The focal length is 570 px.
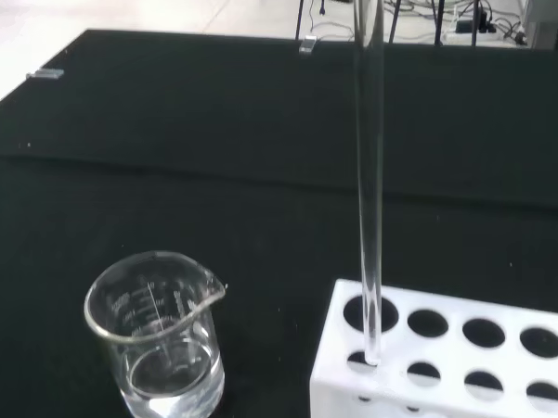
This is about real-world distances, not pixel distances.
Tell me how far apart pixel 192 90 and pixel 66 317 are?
0.357 meters

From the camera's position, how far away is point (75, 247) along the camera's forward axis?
1.622 feet

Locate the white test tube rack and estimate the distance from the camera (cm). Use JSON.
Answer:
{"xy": [450, 351], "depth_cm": 29.0}

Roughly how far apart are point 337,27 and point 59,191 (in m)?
2.186

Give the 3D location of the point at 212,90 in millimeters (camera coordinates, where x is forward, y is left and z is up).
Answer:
(702, 82, 147)

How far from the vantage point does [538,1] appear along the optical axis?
2068 millimetres

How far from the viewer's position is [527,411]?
263 millimetres

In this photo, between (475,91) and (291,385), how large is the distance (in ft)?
1.464

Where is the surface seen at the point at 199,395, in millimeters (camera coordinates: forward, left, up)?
(349, 49, -114)

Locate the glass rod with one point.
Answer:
[368, 171]

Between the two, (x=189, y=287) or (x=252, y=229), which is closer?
(x=189, y=287)

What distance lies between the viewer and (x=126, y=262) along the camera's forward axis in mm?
342

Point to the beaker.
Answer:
(153,346)

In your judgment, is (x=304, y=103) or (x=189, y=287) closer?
(x=189, y=287)

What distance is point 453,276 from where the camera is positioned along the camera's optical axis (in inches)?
17.61

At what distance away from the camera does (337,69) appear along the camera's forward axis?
0.732 metres

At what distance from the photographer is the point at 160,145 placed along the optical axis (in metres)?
0.614

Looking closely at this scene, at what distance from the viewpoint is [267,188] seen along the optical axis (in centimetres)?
54.5

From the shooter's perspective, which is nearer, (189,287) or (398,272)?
(189,287)

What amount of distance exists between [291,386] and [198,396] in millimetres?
65
